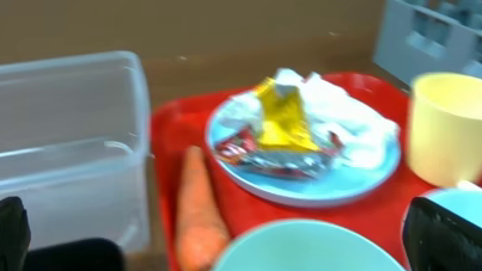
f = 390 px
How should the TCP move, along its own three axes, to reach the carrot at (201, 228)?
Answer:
left: 0.012 m, then down: 0.137 m, then forward: 0.123 m
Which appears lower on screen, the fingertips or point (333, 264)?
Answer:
point (333, 264)
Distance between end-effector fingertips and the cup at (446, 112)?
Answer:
roughly 0.273 m
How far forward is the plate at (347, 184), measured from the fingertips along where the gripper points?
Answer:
roughly 0.194 m
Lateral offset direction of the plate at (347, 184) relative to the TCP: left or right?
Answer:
right
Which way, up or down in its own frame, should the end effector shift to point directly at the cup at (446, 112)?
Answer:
down
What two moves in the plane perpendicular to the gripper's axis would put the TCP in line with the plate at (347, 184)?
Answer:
right: 0.113 m, then down: 0.159 m
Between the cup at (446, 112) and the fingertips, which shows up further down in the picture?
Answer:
the fingertips
